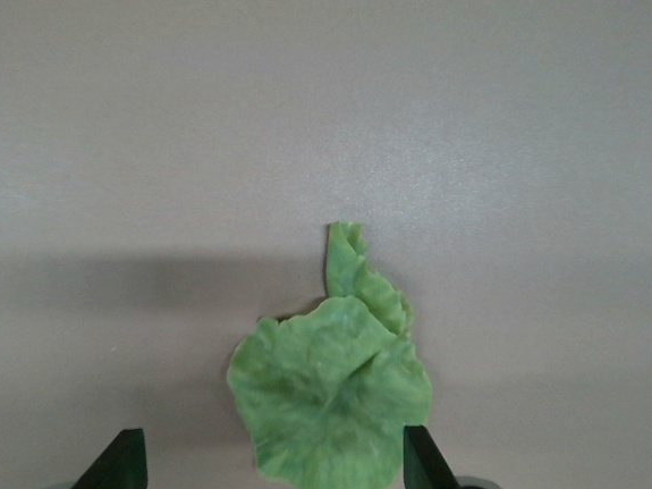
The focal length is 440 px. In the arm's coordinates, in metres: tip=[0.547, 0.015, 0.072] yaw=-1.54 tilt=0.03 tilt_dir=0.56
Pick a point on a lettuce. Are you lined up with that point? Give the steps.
Lettuce: pixel (331, 395)
Where the gripper would land: (284, 378)
Offset right in the picture: about 0.025 m
Offset up in the picture: about -0.009 m
Picture right, in the arm's axes = (cos(yaw), sin(yaw)) = (cos(-1.54), sin(-1.54)) = (0.031, -1.000)
Picture up, in the arm's axes = (-sin(yaw), cos(yaw)) = (1.000, 0.031)
Move = offset right * picture right + offset up * picture up = 0.025 * (0.031, -1.000) + (-0.009) * (1.000, 0.031) = (-0.008, -0.025) m
Goal = tip + move = (0.547, 0.015) + (-0.008, -0.025) = (0.539, -0.010) m
Length of the move = sqrt((-0.008)^2 + (-0.025)^2) = 0.026 m
Lined up (within 0.02 m)? 0.026 >= 0.02, so no
